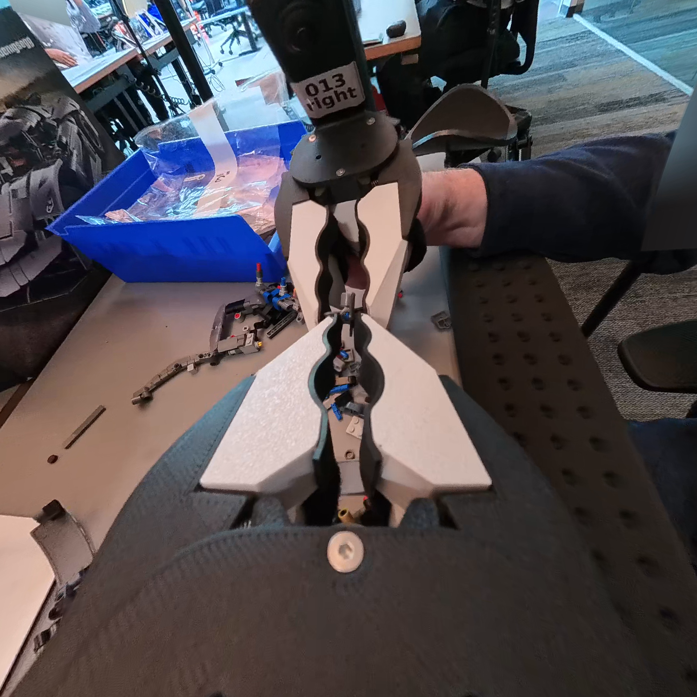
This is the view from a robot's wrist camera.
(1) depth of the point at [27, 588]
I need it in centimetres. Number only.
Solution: 22.7
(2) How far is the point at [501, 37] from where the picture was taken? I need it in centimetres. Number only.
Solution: 136.9
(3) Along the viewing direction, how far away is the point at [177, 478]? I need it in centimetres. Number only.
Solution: 6.4
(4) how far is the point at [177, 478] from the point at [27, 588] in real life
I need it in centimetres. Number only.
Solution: 31.0
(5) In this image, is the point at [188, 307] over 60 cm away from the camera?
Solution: No.
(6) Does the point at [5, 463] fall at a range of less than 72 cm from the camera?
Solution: Yes.
